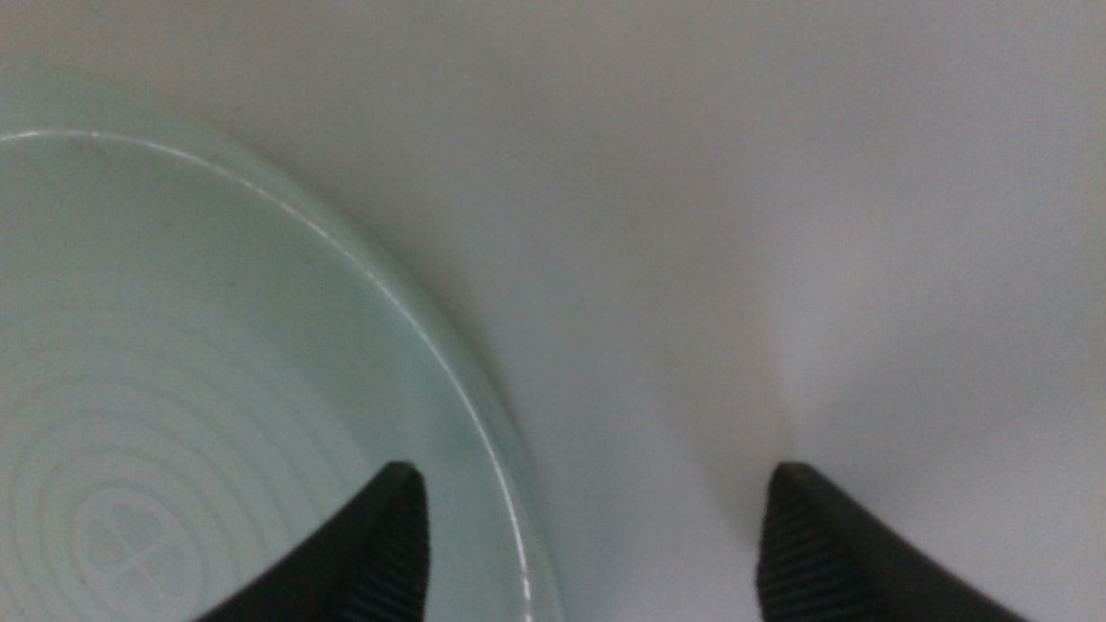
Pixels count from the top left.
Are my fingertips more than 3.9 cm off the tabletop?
no
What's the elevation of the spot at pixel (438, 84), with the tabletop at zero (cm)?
0.0
